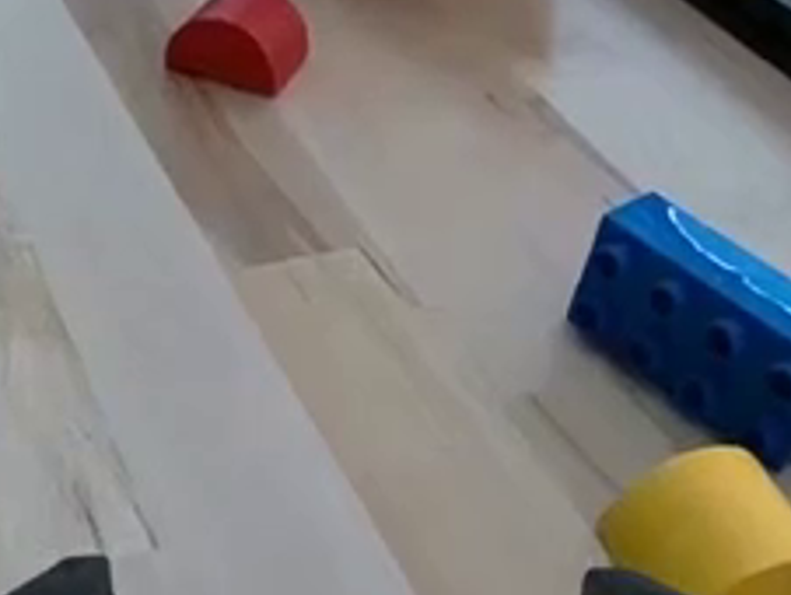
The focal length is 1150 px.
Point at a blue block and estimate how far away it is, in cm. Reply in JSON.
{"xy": [757, 355], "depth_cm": 24.6}
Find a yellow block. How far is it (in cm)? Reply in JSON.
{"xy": [701, 530], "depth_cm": 22.0}
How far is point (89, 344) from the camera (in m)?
0.267
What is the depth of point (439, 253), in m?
0.302
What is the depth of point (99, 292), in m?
0.280
